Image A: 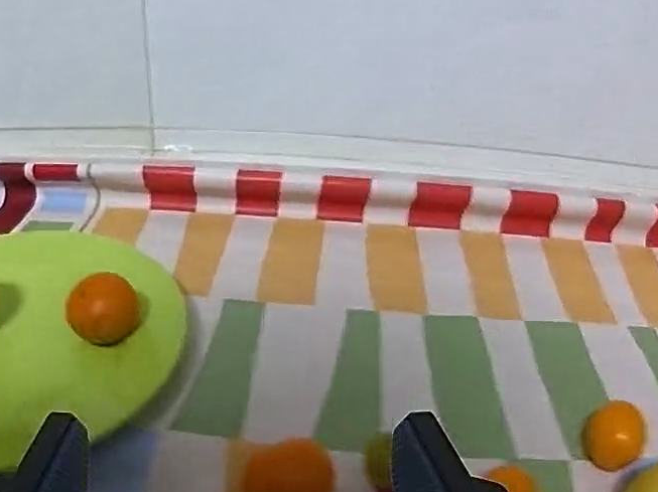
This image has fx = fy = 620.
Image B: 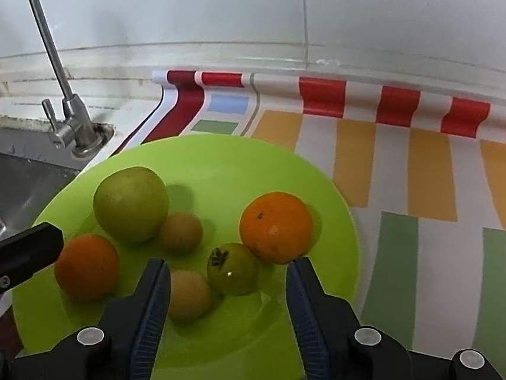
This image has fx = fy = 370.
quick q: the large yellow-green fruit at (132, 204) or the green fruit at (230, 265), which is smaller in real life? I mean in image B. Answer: The green fruit
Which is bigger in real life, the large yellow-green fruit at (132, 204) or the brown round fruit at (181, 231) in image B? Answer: The large yellow-green fruit
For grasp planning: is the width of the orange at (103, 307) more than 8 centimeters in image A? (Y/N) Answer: N
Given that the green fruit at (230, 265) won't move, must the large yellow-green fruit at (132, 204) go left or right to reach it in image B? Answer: Right
